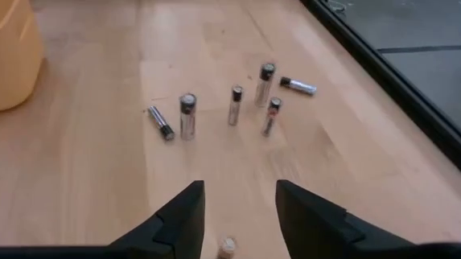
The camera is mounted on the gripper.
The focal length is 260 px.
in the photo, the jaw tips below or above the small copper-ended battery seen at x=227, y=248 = above
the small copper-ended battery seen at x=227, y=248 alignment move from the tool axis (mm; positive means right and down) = (-4, +53)
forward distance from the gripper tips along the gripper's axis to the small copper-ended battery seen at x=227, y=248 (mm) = 24
